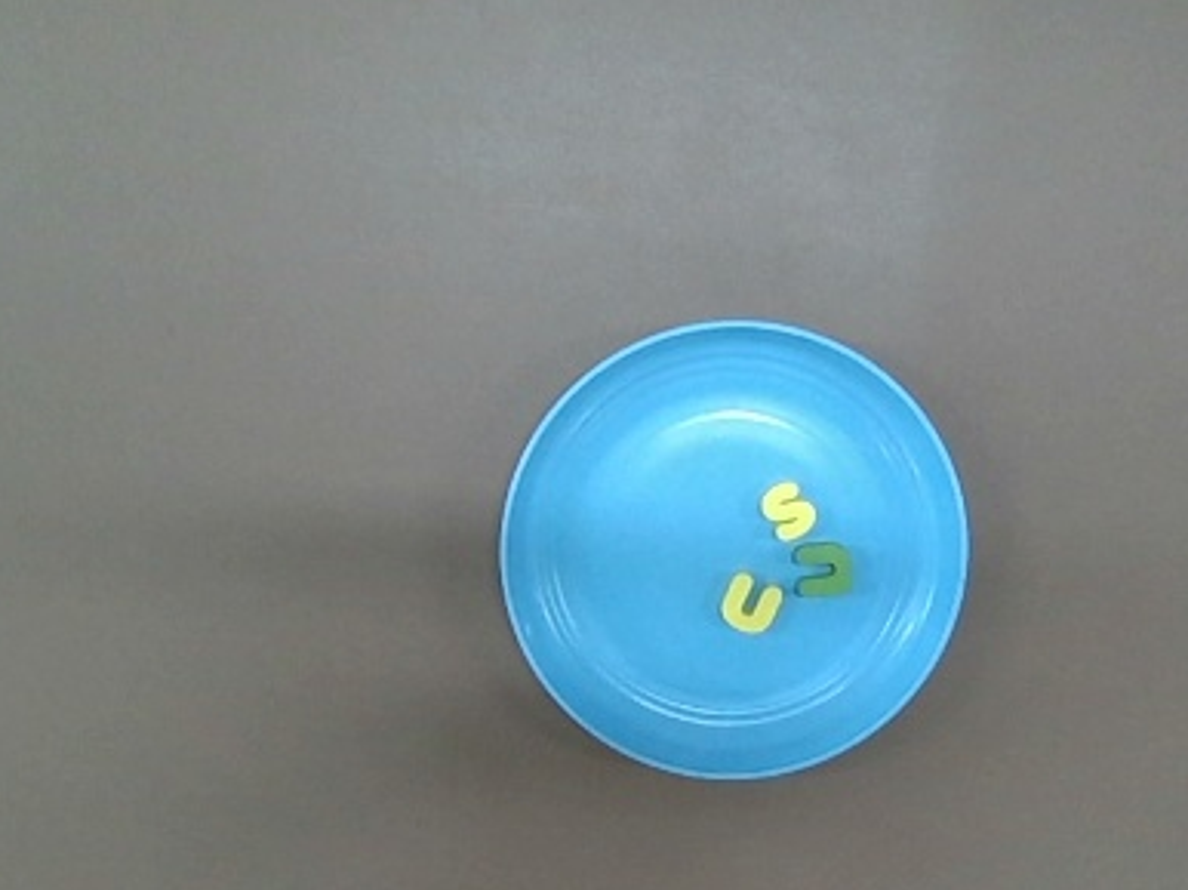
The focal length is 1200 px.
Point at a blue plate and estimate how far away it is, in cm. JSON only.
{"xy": [734, 546], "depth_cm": 52.0}
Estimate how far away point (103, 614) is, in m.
0.527
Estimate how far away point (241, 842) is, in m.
0.545
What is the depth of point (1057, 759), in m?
0.546
